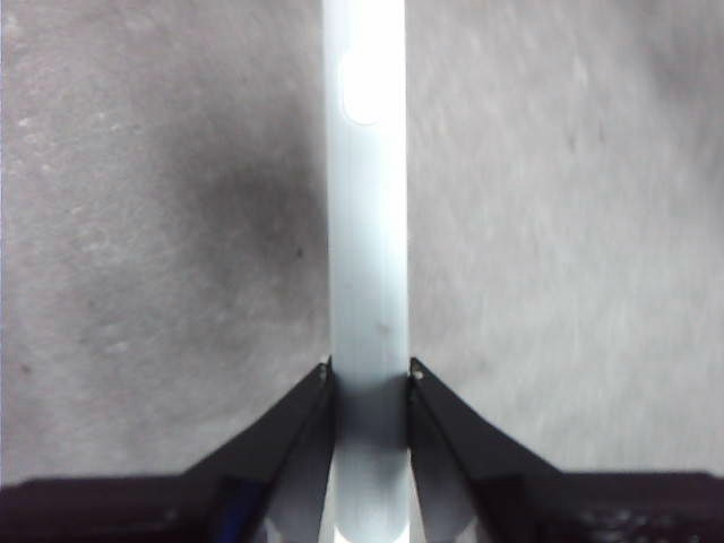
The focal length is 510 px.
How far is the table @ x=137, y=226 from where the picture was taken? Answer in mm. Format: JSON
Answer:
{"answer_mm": 280}
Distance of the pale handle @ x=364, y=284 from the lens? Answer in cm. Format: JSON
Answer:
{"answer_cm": 11.3}
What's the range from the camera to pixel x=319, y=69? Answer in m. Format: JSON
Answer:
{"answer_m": 0.323}
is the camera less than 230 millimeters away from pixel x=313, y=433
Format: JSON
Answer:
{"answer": true}
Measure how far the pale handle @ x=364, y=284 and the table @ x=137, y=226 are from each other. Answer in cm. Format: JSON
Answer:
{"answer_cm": 21.0}
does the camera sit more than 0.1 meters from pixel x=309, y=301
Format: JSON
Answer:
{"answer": true}
